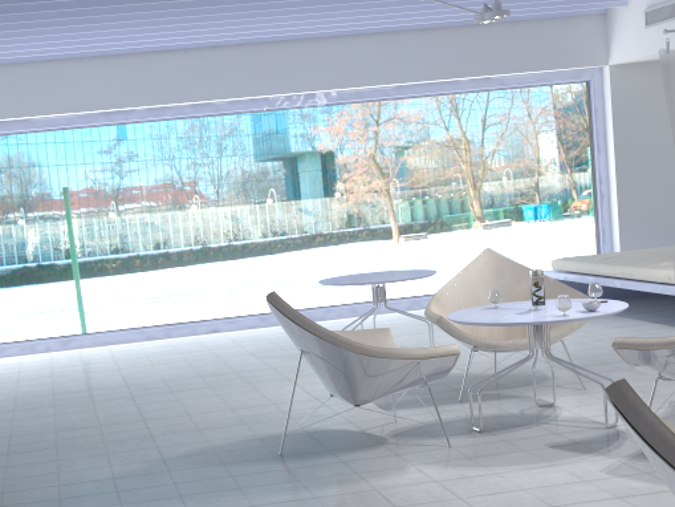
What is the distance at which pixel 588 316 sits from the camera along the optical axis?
5308 millimetres

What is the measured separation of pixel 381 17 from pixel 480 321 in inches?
187

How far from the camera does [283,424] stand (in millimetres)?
6109

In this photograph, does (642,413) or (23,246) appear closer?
(642,413)

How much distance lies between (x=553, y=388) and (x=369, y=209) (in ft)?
21.0

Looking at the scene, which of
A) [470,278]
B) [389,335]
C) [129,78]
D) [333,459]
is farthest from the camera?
[129,78]

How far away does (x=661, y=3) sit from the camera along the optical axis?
10009 mm

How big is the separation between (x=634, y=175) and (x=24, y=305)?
5.90 meters

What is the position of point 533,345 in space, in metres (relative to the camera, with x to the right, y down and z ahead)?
(0.92, 0.44, 5.66)

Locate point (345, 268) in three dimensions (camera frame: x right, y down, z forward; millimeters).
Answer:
(76, 161, 12249)

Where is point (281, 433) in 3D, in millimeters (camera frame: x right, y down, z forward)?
(-278, 903, 5882)

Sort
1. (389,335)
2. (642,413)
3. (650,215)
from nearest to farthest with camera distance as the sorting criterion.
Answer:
(642,413) → (389,335) → (650,215)

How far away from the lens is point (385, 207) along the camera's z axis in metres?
12.3

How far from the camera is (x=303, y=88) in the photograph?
10250mm

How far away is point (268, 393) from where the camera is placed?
277 inches

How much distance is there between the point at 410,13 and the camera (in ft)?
31.8

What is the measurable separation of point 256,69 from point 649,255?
11.6ft

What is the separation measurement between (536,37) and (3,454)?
262 inches

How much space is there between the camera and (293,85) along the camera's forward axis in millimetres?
10228

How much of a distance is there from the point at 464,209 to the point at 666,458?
33.4 feet

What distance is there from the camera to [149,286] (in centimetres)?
1175

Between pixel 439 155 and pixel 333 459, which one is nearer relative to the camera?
pixel 333 459

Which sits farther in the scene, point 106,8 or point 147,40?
point 147,40
